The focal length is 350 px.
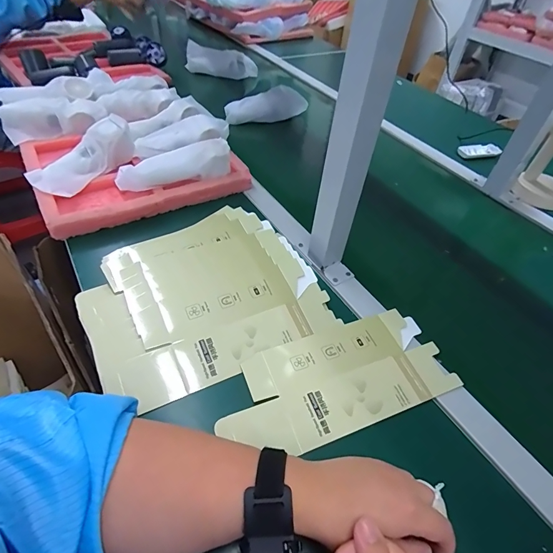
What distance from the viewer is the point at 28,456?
22.8cm

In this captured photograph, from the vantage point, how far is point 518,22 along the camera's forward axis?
203.7cm

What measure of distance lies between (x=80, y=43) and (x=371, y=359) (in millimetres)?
1190

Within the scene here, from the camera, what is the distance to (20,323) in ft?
2.732

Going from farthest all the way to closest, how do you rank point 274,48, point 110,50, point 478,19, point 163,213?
point 478,19, point 274,48, point 110,50, point 163,213

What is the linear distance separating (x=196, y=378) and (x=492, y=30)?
8.967ft

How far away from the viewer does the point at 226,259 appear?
484 mm

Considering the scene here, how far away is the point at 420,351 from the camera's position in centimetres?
43.4

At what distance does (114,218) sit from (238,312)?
0.259 metres

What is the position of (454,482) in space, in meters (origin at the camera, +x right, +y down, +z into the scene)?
(0.177, 0.205, 0.349)

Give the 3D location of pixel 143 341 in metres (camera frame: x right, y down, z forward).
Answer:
(-0.150, 0.074, 0.397)

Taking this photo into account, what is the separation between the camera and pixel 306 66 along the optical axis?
1.318 metres

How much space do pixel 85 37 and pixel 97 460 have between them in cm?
122.2

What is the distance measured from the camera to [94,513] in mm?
242

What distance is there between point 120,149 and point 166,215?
136 millimetres

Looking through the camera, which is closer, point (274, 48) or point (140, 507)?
point (140, 507)

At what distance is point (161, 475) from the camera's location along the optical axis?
0.267 metres

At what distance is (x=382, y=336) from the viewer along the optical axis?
1.440 feet

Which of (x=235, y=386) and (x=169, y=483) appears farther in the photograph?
(x=235, y=386)

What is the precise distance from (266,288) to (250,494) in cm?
25.0

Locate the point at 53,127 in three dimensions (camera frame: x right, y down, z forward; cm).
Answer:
(-44.1, -29.4, 69.2)

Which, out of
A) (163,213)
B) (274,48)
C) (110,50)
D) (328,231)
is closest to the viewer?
(328,231)

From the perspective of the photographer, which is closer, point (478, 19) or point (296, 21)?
point (296, 21)
